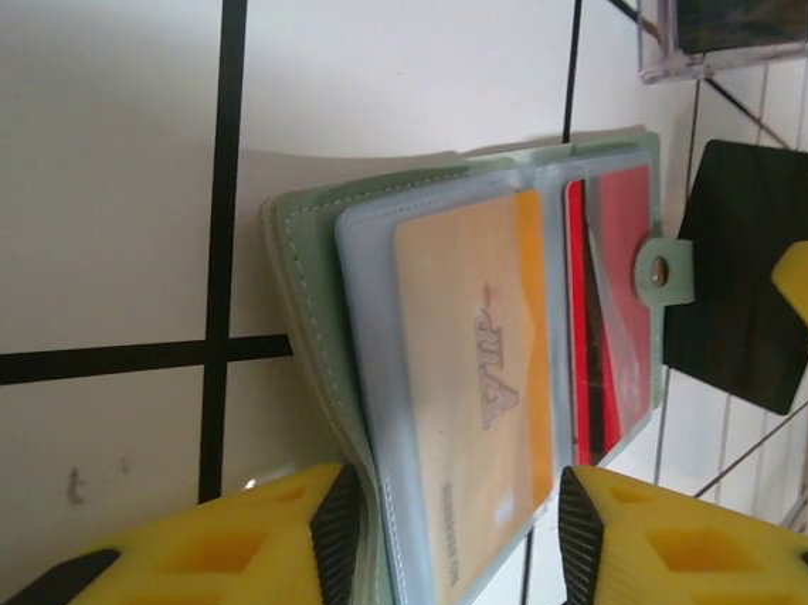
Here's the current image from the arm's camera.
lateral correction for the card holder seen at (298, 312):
Left.
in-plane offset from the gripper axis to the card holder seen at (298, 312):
Left by 26 mm, up by 28 mm.
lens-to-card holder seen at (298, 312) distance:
91 mm.
